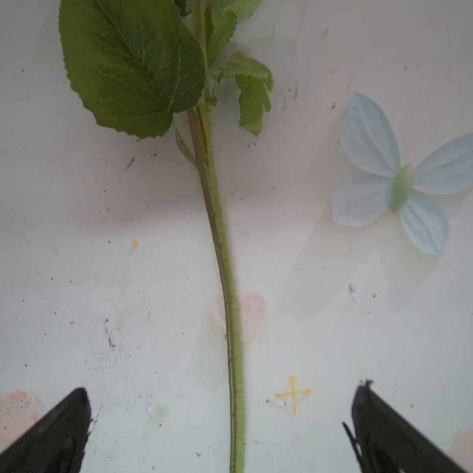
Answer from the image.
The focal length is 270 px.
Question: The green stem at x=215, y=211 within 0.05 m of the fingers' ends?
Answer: no

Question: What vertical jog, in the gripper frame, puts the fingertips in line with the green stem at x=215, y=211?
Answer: up by 0.027 m

